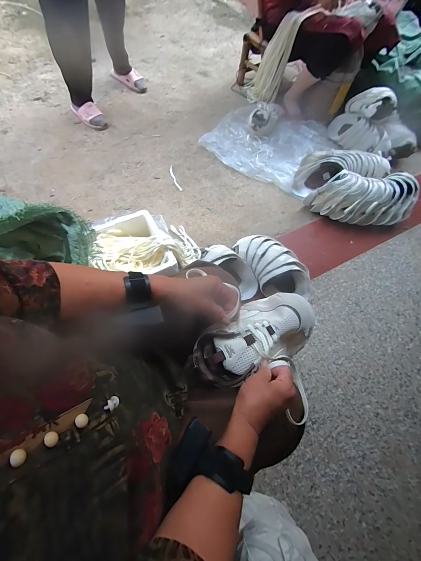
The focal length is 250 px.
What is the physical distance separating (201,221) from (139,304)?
77.1 cm

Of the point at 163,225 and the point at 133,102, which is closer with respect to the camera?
the point at 163,225

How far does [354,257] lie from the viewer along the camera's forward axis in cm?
106.1

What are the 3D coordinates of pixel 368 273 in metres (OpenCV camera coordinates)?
(0.654, -0.028, 1.041)

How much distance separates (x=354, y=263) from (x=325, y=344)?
14.97 inches

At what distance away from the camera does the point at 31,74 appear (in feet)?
4.944

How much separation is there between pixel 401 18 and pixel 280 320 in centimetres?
204.7

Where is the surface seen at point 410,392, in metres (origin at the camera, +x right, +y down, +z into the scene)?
(0.707, 0.397, 0.893)

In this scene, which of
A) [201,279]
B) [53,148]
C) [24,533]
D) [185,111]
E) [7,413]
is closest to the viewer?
[24,533]

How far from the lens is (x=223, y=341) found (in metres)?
0.425

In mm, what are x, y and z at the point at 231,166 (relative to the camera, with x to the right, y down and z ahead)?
(101, -560, 1237)

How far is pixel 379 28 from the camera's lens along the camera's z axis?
112.3cm

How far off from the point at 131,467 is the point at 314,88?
1.686 m

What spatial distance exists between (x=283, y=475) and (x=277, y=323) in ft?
1.960

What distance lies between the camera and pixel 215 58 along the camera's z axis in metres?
1.675

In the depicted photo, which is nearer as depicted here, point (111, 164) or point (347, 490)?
point (347, 490)

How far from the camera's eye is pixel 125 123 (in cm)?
137.8

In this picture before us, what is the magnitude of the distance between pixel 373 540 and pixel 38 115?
7.416 ft

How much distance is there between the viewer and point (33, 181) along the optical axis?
114.6 centimetres

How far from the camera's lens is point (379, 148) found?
3.889ft

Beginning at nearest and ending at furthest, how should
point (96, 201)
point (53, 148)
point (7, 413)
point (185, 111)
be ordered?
point (7, 413)
point (96, 201)
point (53, 148)
point (185, 111)

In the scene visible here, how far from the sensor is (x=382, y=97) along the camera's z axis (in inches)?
47.76

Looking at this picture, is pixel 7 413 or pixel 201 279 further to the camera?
pixel 201 279
